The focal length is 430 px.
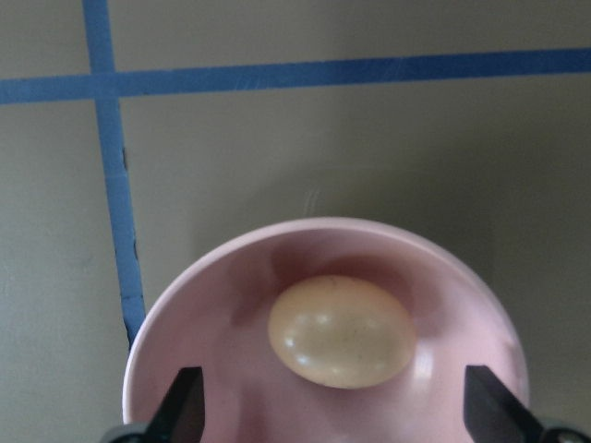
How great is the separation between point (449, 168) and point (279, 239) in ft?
0.288

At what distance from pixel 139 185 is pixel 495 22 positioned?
0.522 feet

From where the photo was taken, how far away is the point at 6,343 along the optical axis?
0.637ft

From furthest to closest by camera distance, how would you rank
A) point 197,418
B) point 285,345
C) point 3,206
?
point 3,206 → point 285,345 → point 197,418

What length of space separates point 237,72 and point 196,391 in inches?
4.74

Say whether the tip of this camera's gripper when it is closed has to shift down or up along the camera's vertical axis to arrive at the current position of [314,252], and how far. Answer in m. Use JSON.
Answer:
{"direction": "up", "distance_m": 0.046}

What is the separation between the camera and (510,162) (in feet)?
0.591

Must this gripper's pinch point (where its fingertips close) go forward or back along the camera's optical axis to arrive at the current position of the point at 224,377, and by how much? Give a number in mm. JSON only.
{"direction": "forward", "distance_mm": 23}

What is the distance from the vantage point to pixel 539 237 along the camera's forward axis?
187 mm

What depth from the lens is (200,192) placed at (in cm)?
17.9

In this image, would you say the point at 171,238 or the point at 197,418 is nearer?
the point at 197,418

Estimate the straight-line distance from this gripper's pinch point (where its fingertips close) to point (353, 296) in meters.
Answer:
0.031

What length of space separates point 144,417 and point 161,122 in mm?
112

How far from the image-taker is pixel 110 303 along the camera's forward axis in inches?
7.48

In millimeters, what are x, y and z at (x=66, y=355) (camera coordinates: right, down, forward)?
(-107, 62, 195)

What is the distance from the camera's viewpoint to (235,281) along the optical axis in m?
0.163

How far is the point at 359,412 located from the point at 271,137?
127mm

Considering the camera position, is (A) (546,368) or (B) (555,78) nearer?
(B) (555,78)

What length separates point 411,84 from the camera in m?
0.174

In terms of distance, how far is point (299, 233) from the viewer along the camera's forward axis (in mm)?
132

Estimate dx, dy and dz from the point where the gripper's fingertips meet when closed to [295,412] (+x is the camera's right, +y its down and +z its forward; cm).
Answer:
(-1.4, 2.8, 3.2)

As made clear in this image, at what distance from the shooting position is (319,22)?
0.169 meters

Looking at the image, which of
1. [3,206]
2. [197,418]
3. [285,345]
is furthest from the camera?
[3,206]

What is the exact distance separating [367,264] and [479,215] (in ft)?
0.185

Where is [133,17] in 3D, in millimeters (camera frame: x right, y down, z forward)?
(-66, -81, 168)

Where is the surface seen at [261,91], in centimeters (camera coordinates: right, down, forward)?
(-1.5, -5.2, 17.4)
